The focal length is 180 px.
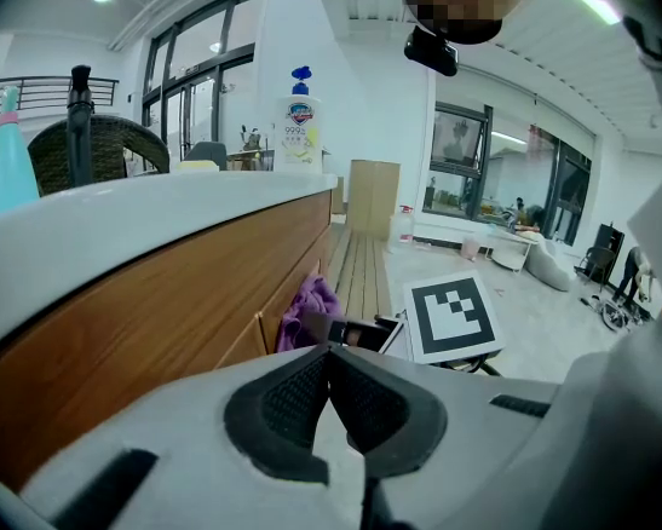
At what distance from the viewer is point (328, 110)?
5.969ft

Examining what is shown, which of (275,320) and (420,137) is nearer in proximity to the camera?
(275,320)

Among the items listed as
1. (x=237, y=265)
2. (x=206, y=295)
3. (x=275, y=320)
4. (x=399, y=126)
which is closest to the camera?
(x=206, y=295)

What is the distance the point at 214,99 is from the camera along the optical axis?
82.77 inches

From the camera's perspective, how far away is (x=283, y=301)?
18.5 centimetres

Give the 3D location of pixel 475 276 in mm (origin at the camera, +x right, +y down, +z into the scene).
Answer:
(114, 10, 124)

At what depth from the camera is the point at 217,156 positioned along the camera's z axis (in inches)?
53.78

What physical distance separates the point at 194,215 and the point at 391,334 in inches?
5.46

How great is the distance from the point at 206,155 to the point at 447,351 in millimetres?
1960

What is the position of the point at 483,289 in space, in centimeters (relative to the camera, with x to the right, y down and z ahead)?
(11.5, 2.0, 11.6)

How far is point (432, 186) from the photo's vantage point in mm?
2241

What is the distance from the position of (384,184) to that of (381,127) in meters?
0.708

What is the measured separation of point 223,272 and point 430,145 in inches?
101.59

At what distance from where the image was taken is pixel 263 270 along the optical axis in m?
0.133

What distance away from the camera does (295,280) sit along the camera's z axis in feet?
0.695

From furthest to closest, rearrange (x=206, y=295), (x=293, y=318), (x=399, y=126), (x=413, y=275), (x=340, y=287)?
(x=399, y=126), (x=413, y=275), (x=340, y=287), (x=293, y=318), (x=206, y=295)

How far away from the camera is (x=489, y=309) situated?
10.7cm

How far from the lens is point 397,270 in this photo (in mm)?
1612

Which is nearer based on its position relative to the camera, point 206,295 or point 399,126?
point 206,295

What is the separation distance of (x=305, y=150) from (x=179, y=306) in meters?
0.311

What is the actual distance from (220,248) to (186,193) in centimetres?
3.4

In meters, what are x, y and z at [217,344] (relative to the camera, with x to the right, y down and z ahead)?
(-0.063, 0.046, 0.089)

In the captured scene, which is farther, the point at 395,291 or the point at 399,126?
the point at 399,126
